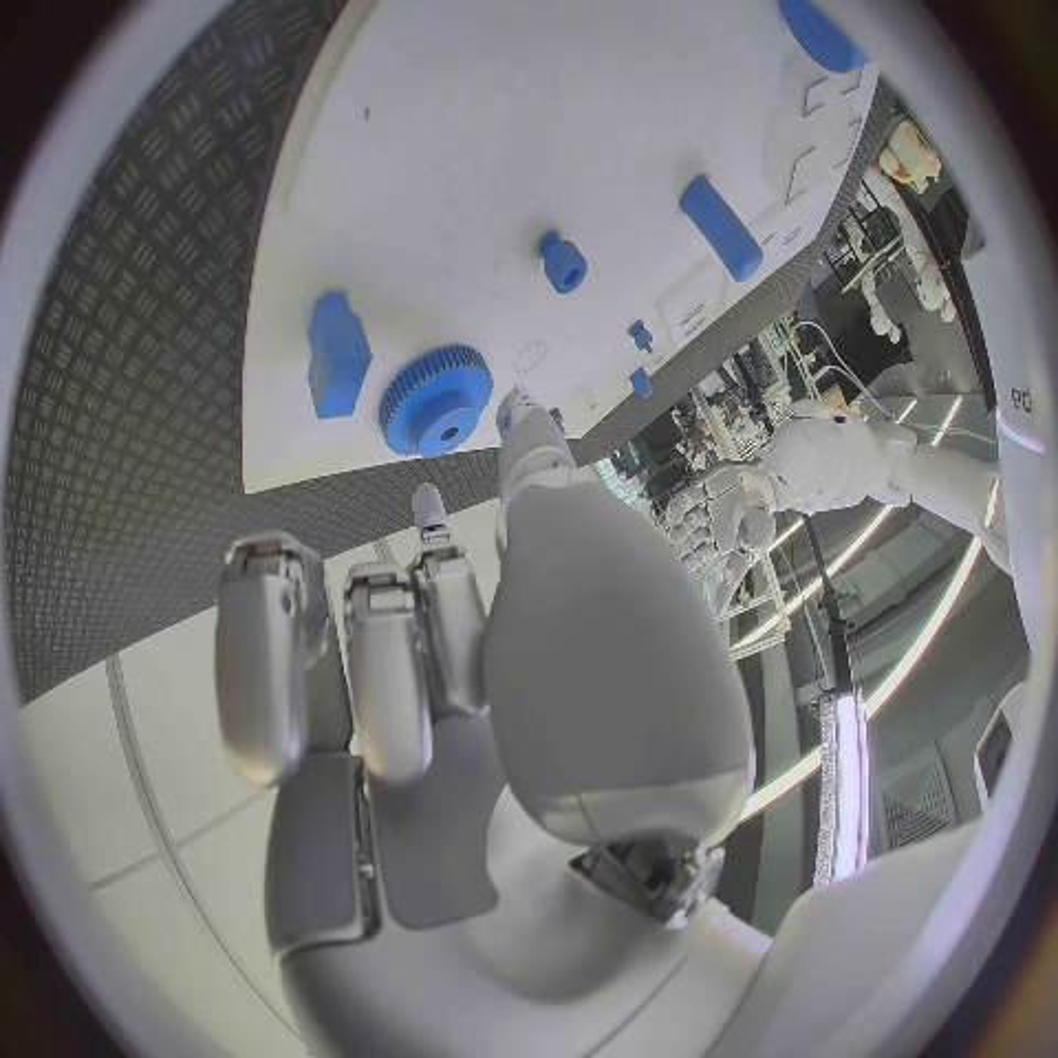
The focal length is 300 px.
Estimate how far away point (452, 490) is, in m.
0.314
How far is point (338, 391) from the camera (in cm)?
7.4
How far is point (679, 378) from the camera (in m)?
0.449
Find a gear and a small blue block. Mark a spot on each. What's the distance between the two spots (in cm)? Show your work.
Gear: at (435, 402), depth ≈ 12.8 cm
Small blue block: at (336, 355), depth ≈ 6.5 cm
Difference in the image plane ≈ 1.4 cm
Depth difference = 12.8 - 6.5 = 6.3 cm
Distance = sqrt(difference in the image plane^2 + depth difference^2) = sqrt(1.4^2 + 6.3^2) = 6.5 cm
